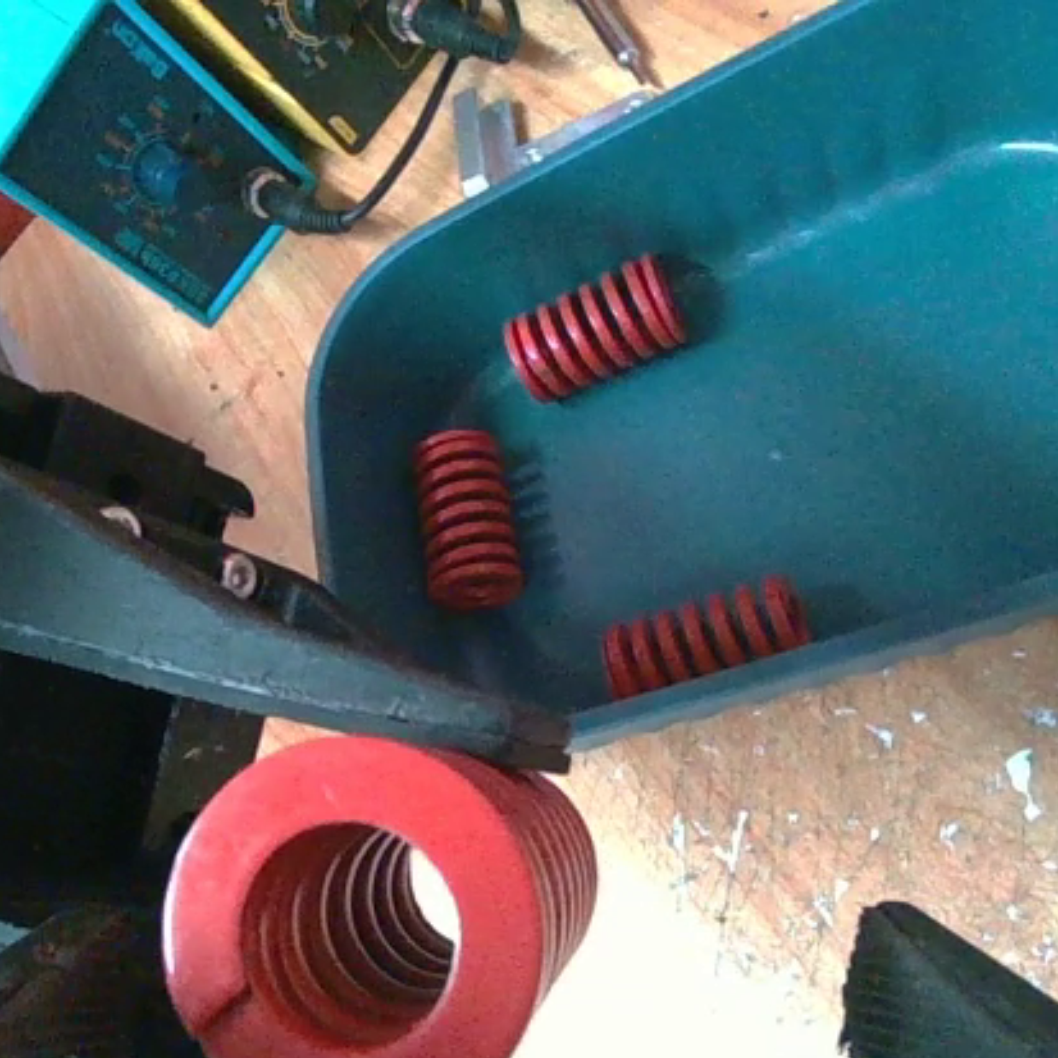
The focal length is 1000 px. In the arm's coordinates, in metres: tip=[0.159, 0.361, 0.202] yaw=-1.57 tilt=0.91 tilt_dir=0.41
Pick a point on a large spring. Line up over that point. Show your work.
Large spring: pixel (600, 331)
Going straight down, the gripper lands at: (490, 952)
Offset right in the image ≈ -0.044 m (as if seen from straight overhead; perspective puts the point's pixel right of the landing spot)
Offset up in the image ≈ 0.181 m
Image right, in the arm's axes = (cos(yaw), sin(yaw)) = (cos(-1.57), sin(-1.57)) = (0.001, -1.000)
Image up, in the arm's axes = (-sin(yaw), cos(yaw)) = (1.000, 0.001)
Move = offset right × image right + offset up × image up = -0.044 × (0.001, -1.000) + 0.181 × (1.000, 0.001) = (0.181, 0.044) m
New position = tip + move = (0.159, 0.361) + (0.181, 0.044) = (0.340, 0.405) m
Length of the move = √(0.181² + 0.044²) = 0.186 m
Lined up before the move (within 0.02 m)? 0.186 ≥ 0.02, so no
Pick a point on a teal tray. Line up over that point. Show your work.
Teal tray: pixel (987, 244)
Going straight down, the gripper lands at: (490, 952)
Offset right in the image ≈ 0.064 m
Offset up in the image ≈ 0.189 m
Image right, in the arm's axes = (cos(yaw), sin(yaw)) = (cos(-1.57), sin(-1.57)) = (0.001, -1.000)
Image up, in the arm's axes = (-sin(yaw), cos(yaw)) = (1.000, 0.001)
Move = offset right × image right + offset up × image up = 0.064 × (0.001, -1.000) + 0.189 × (1.000, 0.001) = (0.189, -0.064) m
New position = tip + move = (0.159, 0.361) + (0.189, -0.064) = (0.348, 0.297) m
Length of the move = √(0.189² + (-0.064)²) = 0.200 m
Lined up before the move (within 0.02 m)? 0.200 ≥ 0.02, so no
